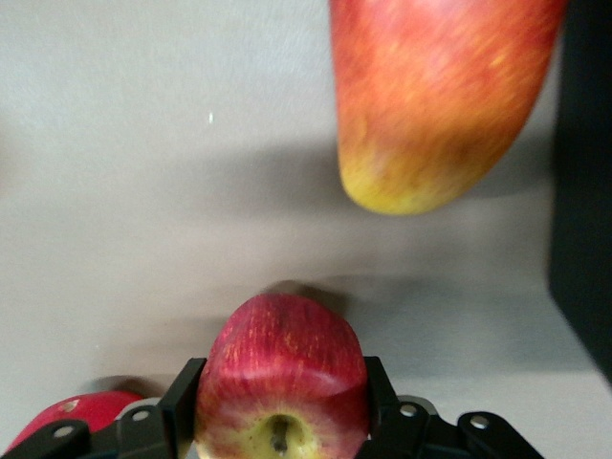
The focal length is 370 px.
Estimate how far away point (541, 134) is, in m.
0.14
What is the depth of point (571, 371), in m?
0.17
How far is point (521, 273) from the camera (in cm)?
15.9
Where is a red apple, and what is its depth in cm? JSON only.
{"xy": [283, 382], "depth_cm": 11.9}
